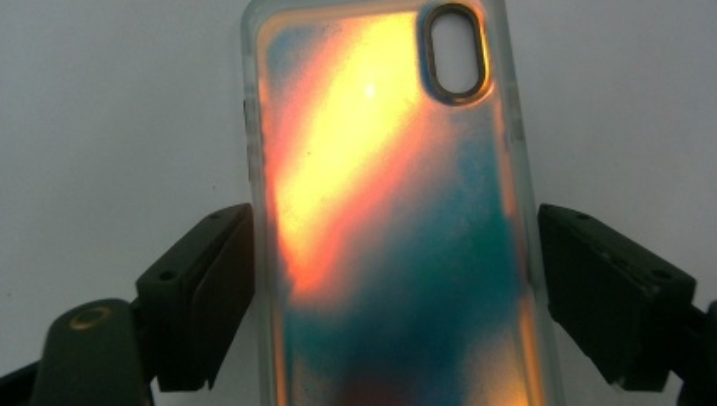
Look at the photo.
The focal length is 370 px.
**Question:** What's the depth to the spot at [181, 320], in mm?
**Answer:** 61

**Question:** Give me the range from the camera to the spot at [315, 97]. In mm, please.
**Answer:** 94

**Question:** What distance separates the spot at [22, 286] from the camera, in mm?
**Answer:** 102

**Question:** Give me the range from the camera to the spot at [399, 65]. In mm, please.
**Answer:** 94

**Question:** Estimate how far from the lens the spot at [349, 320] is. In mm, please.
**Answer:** 85

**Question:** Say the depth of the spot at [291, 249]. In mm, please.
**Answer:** 88

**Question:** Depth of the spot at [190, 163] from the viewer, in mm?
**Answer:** 107

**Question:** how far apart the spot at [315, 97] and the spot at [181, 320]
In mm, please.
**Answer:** 60

